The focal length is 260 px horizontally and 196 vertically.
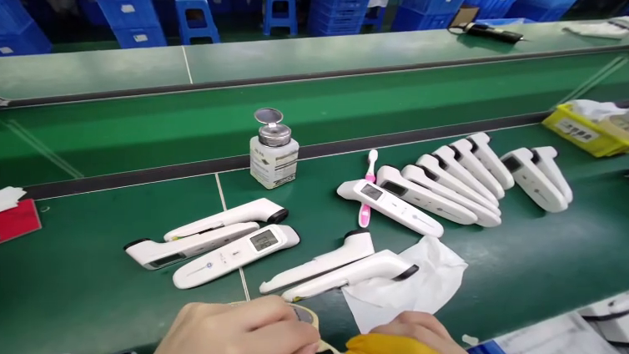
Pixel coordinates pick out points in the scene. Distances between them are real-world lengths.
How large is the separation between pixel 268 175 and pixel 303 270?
162 mm

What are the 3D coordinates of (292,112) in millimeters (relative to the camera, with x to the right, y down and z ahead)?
(-51, -184, 558)

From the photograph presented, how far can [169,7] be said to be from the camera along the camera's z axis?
2483 millimetres

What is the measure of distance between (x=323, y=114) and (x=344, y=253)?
0.395 metres

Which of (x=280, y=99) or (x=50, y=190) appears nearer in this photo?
(x=50, y=190)

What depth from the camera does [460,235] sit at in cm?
38.7

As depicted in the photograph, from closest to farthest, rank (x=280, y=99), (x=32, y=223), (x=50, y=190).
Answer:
1. (x=32, y=223)
2. (x=50, y=190)
3. (x=280, y=99)

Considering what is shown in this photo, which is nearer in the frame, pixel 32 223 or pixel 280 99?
pixel 32 223

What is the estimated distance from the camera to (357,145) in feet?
1.532

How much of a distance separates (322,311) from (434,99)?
24.84 inches

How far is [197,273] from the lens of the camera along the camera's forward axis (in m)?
0.273

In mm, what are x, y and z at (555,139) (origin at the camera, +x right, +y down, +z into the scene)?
(471, -99, 592)

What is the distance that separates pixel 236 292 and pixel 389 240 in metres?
0.206

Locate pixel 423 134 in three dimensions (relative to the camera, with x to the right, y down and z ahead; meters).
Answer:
(0.196, -0.105, 0.516)

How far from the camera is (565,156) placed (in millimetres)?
555

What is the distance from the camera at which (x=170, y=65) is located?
0.683m

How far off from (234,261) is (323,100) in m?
0.476

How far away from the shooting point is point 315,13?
254.5 cm

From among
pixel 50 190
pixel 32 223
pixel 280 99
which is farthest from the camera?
pixel 280 99

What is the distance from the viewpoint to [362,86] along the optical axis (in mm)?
630

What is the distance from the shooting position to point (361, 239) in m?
0.322

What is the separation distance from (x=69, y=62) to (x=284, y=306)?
38.08 inches
